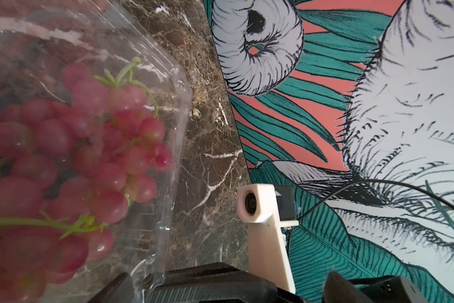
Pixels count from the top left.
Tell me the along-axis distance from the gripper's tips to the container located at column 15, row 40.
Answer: Something like 95mm.
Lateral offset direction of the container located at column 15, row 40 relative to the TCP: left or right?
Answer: Left for the container located at column 15, row 40.
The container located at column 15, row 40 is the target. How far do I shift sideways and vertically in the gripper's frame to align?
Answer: Move 144mm left and 101mm up.
